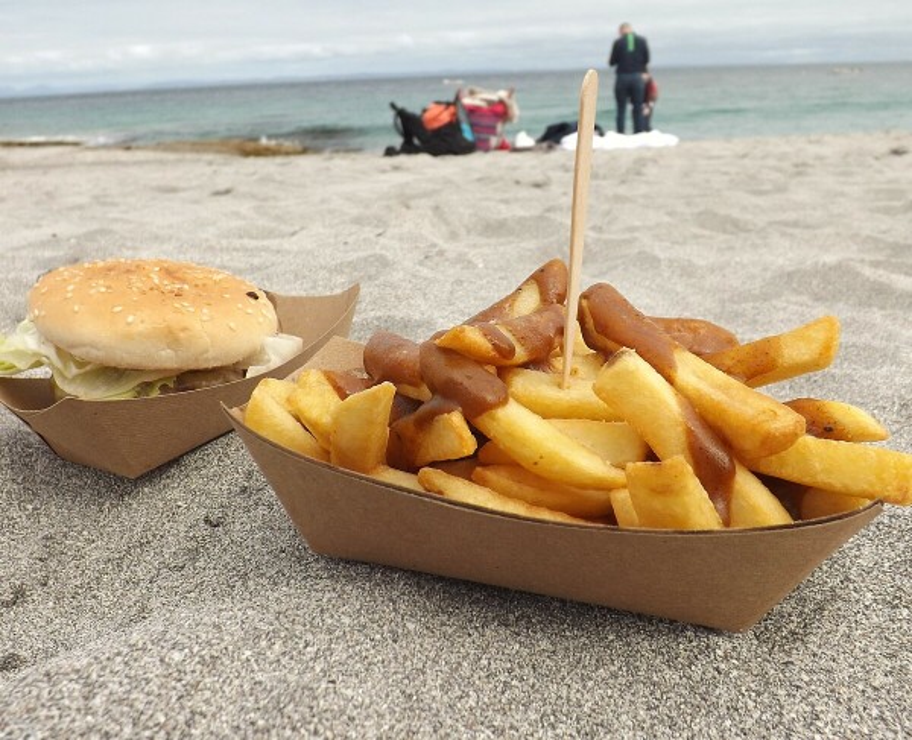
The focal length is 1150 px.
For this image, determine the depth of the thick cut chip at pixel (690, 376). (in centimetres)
~31 cm
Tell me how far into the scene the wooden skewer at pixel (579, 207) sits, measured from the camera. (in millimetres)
~312 mm
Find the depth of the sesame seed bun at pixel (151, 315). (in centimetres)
~42 cm
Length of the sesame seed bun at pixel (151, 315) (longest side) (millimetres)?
~92 mm
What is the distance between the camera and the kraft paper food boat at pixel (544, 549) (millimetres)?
~300 mm
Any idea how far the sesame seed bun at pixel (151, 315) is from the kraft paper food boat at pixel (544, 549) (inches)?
~8 in
